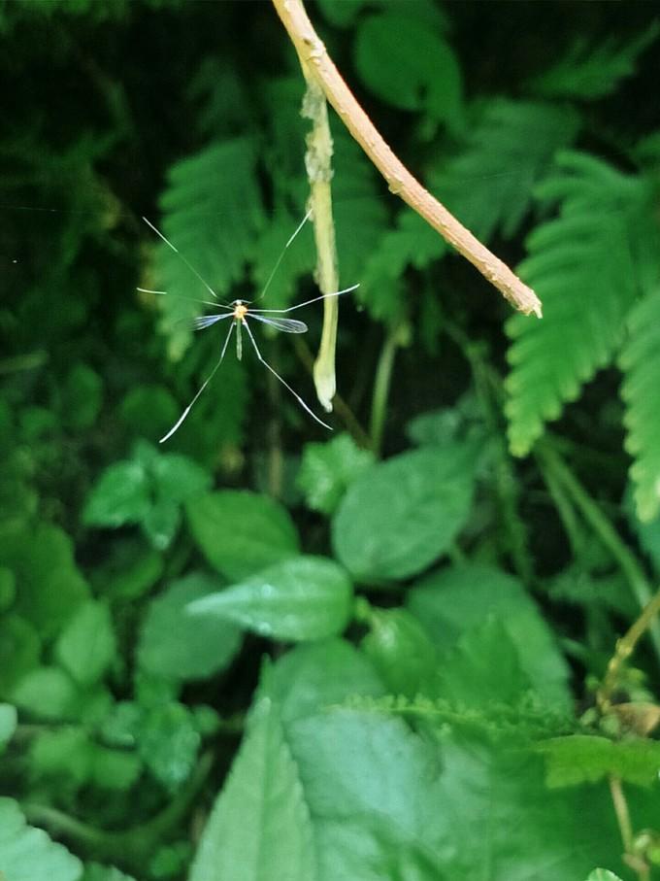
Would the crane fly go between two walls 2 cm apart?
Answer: no
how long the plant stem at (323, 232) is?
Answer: 6.7 cm
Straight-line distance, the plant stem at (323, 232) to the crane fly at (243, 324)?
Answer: 3.3 cm
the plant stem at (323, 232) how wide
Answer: 0.3 cm
